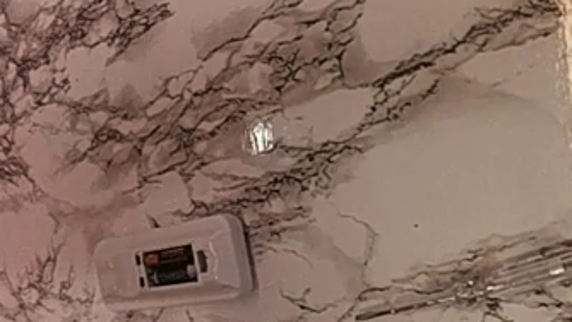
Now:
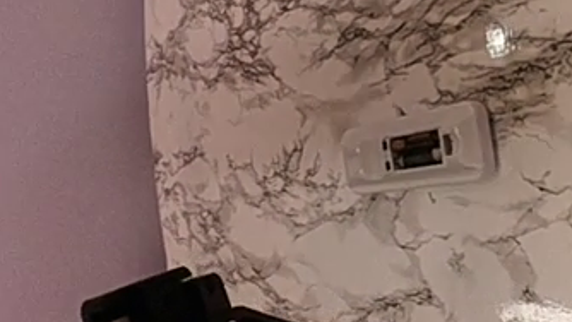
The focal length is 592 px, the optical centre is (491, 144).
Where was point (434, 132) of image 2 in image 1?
[187, 248]
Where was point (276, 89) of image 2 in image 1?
[29, 192]
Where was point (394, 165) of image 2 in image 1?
[149, 281]
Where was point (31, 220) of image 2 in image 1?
out of view
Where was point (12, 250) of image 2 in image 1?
out of view
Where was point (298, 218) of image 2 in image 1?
out of view
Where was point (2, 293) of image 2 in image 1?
out of view
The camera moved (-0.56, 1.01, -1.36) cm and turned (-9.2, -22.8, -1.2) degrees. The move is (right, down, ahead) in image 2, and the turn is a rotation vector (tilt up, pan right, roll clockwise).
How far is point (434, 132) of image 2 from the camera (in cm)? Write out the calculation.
Same point in image 1: (187, 248)
Lens distortion: too large to triangulate
Depth ≈ 36.4 cm
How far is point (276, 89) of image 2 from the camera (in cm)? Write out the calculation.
Same point in image 1: (29, 192)
Lens distortion: too large to triangulate
Depth ≈ 50.7 cm
